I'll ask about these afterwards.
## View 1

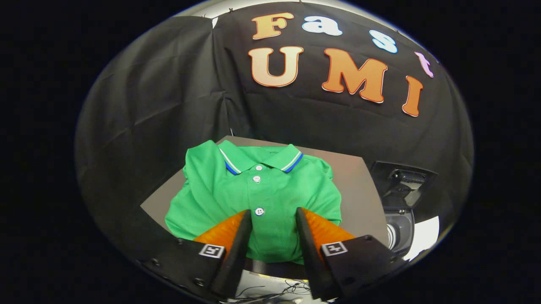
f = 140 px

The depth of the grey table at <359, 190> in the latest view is 9.1 in.
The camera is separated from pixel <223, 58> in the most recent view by 26.6 in.
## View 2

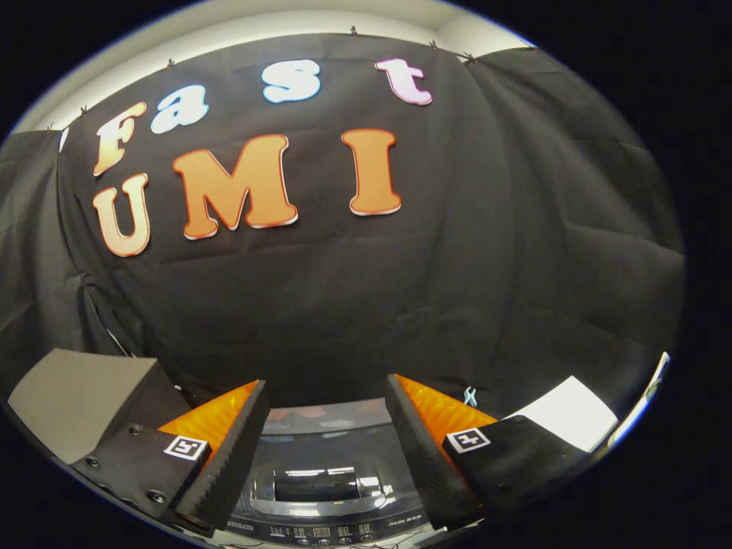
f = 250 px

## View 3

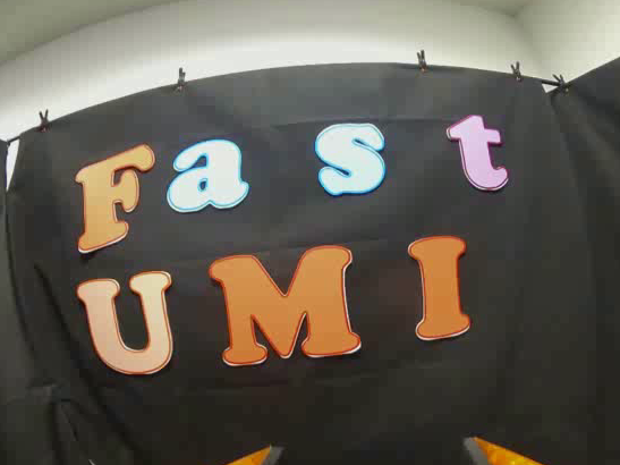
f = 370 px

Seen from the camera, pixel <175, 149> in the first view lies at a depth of 27.8 in.
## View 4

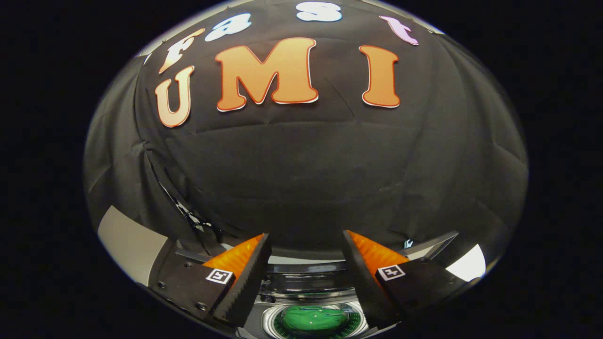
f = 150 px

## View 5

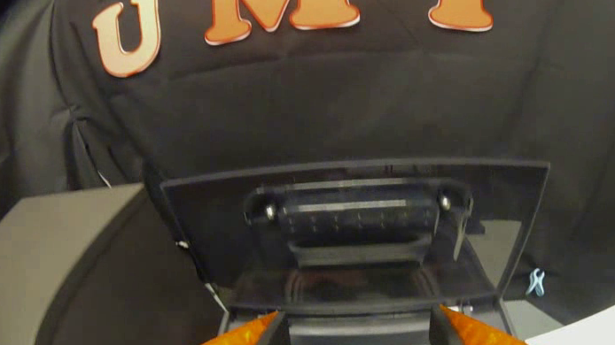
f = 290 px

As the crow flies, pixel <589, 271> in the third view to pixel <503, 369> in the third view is 19.7 in.
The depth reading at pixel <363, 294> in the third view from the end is 39.4 in.
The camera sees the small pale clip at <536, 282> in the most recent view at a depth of 34.0 in.
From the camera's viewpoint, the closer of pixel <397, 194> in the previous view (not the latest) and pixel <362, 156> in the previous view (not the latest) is pixel <362, 156> in the previous view (not the latest).
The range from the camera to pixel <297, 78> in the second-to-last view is 17.3 in.
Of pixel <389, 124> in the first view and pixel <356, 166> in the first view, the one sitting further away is pixel <389, 124> in the first view.
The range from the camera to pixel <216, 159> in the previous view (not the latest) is 24.7 in.
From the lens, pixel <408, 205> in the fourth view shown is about 27.9 in away.
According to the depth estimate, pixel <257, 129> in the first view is 40.3 in from the camera.
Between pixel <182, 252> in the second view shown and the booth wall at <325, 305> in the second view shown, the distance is 21.7 in.
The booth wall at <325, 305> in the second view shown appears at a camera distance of 32.8 in.
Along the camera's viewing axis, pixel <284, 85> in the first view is 29.2 in out.
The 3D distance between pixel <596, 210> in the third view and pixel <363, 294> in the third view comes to 35.1 in.
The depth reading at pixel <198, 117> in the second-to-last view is 20.1 in.
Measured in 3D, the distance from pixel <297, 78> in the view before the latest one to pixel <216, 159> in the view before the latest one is 20.6 in.
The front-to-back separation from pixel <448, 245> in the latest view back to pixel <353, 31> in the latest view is 13.7 in.
